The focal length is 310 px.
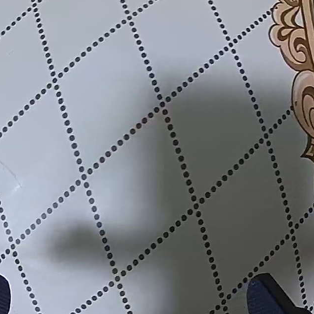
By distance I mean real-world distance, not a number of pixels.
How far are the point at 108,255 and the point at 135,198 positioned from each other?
0.04 meters

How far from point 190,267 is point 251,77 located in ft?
0.43

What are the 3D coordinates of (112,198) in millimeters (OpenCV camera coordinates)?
(-27, 25, 179)

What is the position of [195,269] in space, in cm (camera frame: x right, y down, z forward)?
(2.5, 6.9, 17.9)

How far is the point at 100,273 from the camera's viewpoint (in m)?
0.17

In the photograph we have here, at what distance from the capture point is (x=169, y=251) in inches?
7.06

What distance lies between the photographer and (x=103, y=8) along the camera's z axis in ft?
0.62

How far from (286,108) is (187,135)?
74mm

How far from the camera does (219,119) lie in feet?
0.62

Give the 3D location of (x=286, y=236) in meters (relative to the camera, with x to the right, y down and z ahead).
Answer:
(0.088, 0.051, 0.187)

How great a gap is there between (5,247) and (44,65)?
12.2cm

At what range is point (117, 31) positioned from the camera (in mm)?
190

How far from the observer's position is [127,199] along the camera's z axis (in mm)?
180

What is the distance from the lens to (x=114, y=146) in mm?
182

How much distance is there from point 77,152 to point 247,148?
0.11 m

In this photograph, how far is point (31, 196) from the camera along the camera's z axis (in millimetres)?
175

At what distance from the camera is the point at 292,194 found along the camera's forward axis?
0.621ft

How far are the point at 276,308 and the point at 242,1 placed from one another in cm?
20.2
